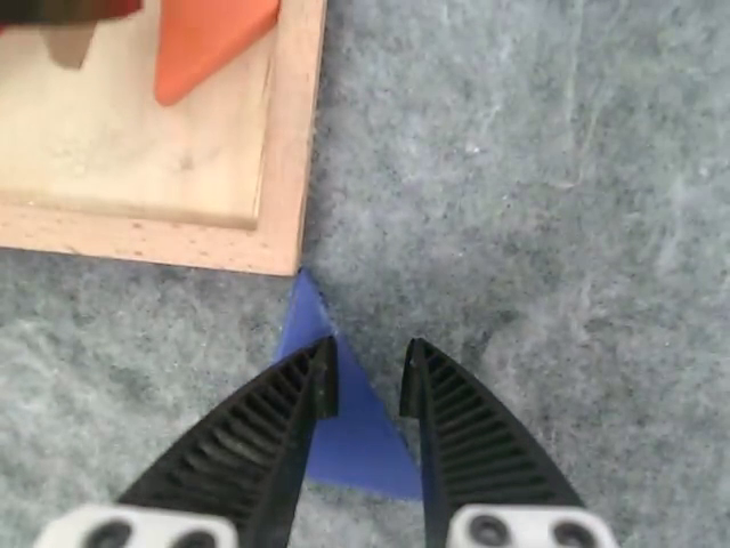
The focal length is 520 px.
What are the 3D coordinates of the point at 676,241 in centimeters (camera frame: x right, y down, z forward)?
(8.5, -0.7, 14.0)

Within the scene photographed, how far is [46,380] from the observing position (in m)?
0.13

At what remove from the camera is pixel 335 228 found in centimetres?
13.6

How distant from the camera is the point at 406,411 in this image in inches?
4.69

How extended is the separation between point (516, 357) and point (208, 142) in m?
0.10

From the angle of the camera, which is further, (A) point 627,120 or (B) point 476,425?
(A) point 627,120

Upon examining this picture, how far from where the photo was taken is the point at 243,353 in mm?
134

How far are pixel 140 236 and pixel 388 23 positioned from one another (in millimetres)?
82

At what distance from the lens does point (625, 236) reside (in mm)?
139

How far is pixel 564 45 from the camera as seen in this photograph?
0.14 metres

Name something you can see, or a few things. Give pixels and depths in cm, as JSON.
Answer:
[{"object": "blue triangle", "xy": [353, 448], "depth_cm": 12.8}]

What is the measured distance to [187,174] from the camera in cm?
12.8

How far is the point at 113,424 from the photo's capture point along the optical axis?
13.3 centimetres

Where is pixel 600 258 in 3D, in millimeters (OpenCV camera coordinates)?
(64, -3, 139)

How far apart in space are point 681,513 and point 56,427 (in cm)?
16.9

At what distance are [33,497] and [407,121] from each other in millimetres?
136

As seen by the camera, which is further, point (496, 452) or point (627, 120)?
point (627, 120)

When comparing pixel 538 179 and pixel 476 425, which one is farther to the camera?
pixel 538 179
